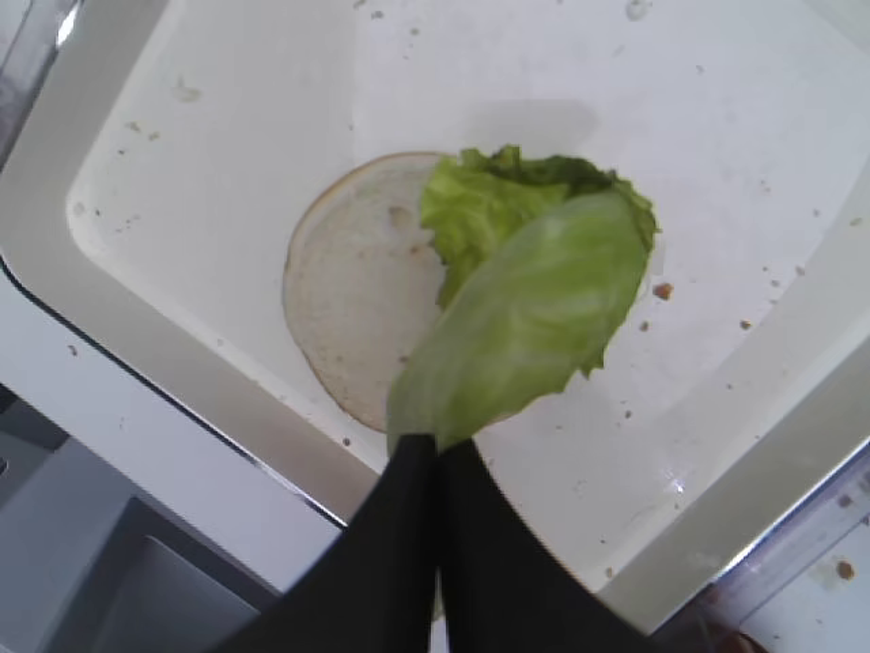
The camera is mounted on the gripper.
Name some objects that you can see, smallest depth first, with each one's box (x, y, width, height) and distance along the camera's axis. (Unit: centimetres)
round white tortilla: [283, 152, 162, 279], 21.0 cm
white tray: [0, 0, 870, 630], 22.6 cm

